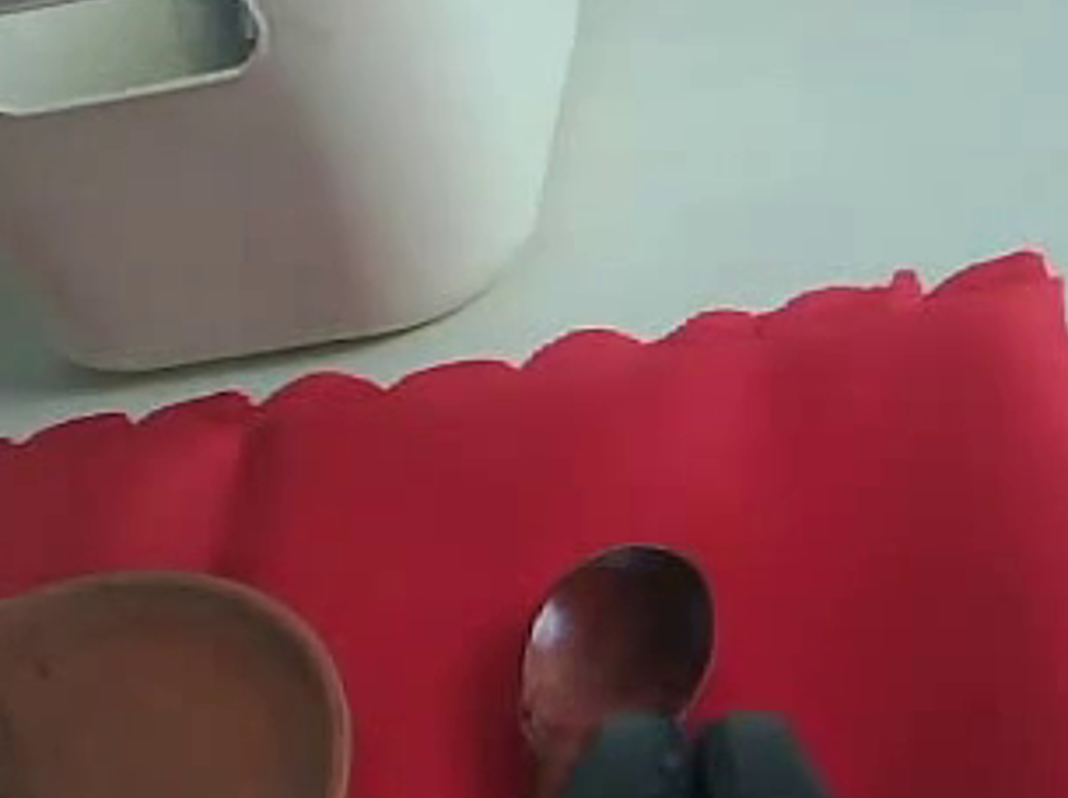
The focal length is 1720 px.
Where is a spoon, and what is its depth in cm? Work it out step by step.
Pixel: (621, 642)
Edge pixels: (523, 717), (704, 586)
Apparent span = √((704 - 523)² + (717 - 586)²) = 223 px
Real span ≈ 4.6 cm
Depth = focal length · real span / apparent span = 1720 · 4.6 / 223 = 35.5 cm
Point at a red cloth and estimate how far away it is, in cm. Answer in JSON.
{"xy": [877, 463], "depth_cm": 38.9}
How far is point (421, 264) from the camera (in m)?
0.48
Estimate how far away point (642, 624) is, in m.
0.36
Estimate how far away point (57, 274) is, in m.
0.48
